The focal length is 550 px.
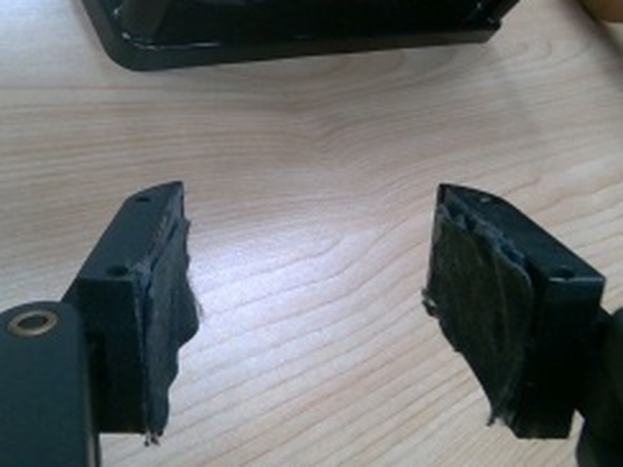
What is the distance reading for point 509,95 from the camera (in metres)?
0.354

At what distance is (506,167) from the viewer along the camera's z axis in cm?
31.5

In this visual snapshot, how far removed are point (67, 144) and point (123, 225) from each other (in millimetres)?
115

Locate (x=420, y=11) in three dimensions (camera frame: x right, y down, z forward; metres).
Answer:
(0.062, -0.129, 0.324)

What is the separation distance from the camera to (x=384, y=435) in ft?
0.644

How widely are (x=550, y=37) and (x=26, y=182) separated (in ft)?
1.302

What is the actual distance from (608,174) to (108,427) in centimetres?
37.1

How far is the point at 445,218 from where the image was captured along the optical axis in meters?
0.103

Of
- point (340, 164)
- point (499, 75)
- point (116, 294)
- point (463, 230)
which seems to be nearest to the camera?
point (116, 294)

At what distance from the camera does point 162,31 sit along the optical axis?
0.701ft

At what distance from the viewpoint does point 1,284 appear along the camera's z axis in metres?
0.151

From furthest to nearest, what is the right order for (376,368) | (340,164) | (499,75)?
(499,75)
(340,164)
(376,368)

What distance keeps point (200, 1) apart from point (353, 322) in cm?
15.1

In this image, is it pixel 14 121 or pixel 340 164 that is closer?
pixel 14 121

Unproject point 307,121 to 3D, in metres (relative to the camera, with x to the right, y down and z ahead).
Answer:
(-0.002, -0.051, 0.250)

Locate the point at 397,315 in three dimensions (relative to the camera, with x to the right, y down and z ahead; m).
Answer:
(0.033, 0.032, 0.224)

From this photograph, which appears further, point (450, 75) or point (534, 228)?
point (450, 75)

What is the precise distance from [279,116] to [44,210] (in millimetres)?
112

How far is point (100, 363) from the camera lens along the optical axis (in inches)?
2.89

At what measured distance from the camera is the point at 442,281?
105 mm

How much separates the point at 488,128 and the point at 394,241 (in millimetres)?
121

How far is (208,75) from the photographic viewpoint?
0.232 meters

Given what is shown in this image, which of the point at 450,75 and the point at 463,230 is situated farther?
the point at 450,75
